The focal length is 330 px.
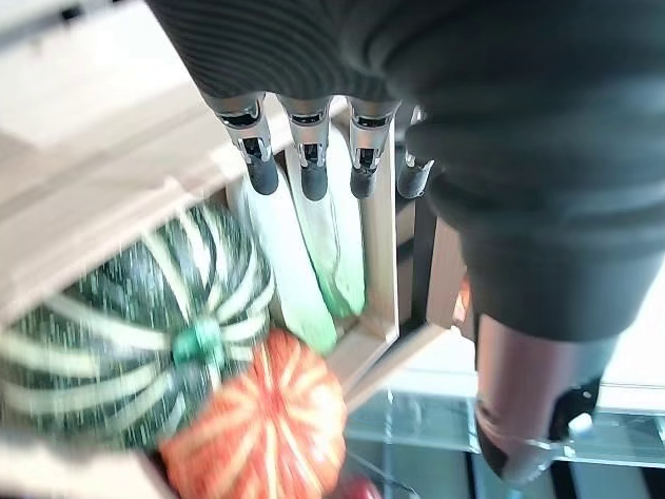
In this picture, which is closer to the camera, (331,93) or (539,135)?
(539,135)

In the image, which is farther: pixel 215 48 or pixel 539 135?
pixel 215 48

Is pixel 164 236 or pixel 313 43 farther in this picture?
pixel 164 236

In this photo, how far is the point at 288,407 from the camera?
0.34m

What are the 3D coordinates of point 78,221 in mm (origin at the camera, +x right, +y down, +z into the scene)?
(-118, -13, 158)

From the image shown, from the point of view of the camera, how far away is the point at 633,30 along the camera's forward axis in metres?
0.03

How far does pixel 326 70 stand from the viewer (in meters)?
0.07

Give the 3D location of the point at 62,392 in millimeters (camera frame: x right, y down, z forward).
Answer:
(-144, 77, 175)

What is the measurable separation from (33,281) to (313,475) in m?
0.30

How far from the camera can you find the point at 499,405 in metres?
0.06

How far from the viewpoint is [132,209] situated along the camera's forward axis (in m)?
0.16

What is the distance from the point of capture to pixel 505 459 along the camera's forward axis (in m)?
0.06

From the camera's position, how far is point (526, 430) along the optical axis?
59 mm

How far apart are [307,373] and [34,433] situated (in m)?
0.24

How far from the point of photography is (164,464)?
0.976 ft

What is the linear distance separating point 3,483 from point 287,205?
0.25 meters

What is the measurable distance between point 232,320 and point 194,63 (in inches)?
8.10
